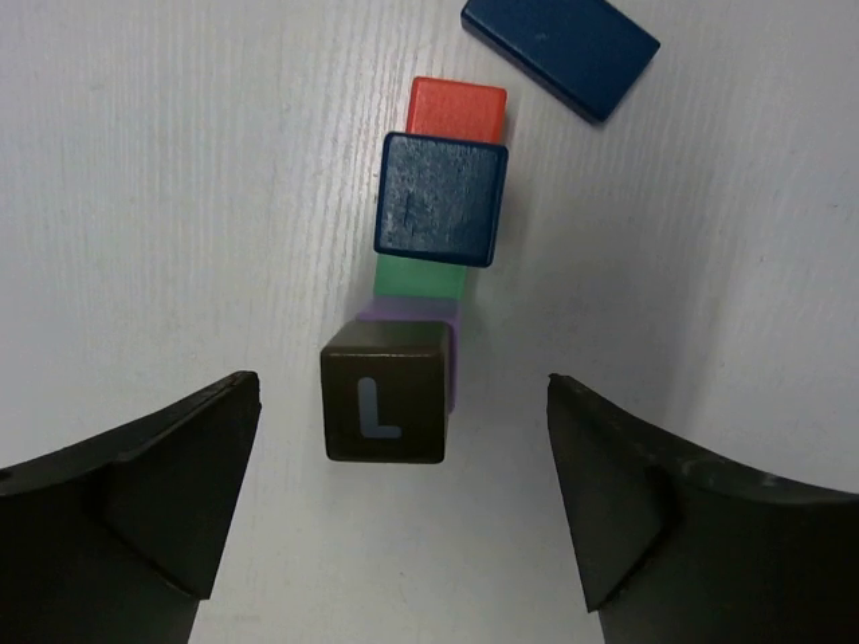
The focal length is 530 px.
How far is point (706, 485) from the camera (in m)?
0.072
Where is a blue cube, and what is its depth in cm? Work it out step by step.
Location: (439, 184)
Endpoints: (379, 192), (500, 207)
Size in pixels = sqrt((500 - 379)**2 + (207 - 192)**2) = 122 px
Real size ~ 2.9 cm
Depth = focal length * real size / size in pixels = 530 * 2.9 / 122 = 12.6 cm
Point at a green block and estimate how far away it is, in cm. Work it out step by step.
Location: (400, 275)
Endpoints: (376, 274), (463, 284)
Size in pixels = sqrt((463 - 376)**2 + (284 - 274)**2) = 88 px
Real size ~ 2.9 cm
Depth = focal length * real size / size in pixels = 530 * 2.9 / 88 = 17.5 cm
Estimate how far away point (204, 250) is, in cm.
21.2
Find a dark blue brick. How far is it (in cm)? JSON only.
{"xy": [580, 47], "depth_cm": 17.0}
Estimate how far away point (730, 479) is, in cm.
7.5
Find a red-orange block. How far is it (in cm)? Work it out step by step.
Location: (446, 108)
Endpoints: (409, 104), (504, 116)
Size in pixels = sqrt((504 - 409)**2 + (116 - 104)**2) = 96 px
Real size ~ 3.0 cm
Depth = focal length * real size / size in pixels = 530 * 3.0 / 96 = 16.6 cm
